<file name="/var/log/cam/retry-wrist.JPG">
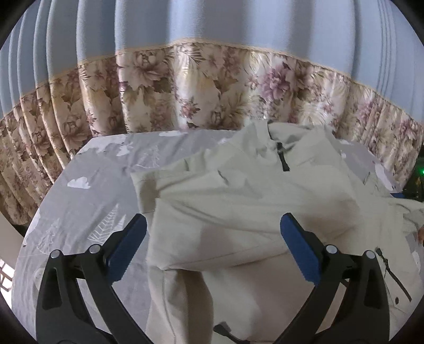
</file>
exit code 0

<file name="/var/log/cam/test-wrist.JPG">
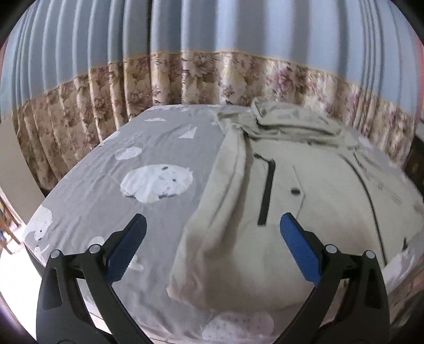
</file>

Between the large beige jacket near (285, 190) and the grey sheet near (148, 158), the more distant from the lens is the grey sheet.
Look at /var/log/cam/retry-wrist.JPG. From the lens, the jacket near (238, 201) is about 21.8 cm away.
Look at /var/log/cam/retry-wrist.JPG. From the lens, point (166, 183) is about 24.1 cm away.
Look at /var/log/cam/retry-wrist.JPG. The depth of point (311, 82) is 44.1 cm.
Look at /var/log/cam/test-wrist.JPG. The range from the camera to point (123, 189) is 22.3 cm.
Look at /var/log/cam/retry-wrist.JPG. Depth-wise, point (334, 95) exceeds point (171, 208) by 20.1 cm.
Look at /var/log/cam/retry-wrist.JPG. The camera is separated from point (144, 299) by 12.9 cm.
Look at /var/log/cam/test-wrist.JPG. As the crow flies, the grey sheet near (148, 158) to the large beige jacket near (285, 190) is 24.5 cm.
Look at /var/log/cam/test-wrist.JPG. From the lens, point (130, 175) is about 25.1 cm away.
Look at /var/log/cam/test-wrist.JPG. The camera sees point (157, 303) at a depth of 10.3 cm.
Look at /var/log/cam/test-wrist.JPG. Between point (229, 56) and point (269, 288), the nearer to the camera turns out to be point (269, 288).
